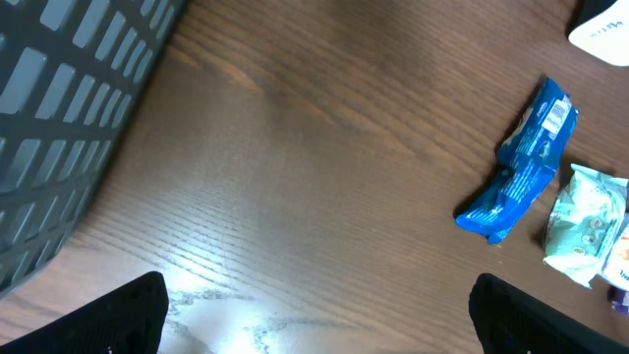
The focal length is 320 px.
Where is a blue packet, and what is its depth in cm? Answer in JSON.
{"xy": [532, 148], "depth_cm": 29.9}
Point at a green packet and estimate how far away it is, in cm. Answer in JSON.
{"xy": [591, 205], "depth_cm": 32.0}
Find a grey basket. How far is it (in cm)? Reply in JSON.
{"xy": [82, 44], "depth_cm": 16.4}
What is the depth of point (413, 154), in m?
0.319
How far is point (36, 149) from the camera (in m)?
0.164
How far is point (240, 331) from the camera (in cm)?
30.0
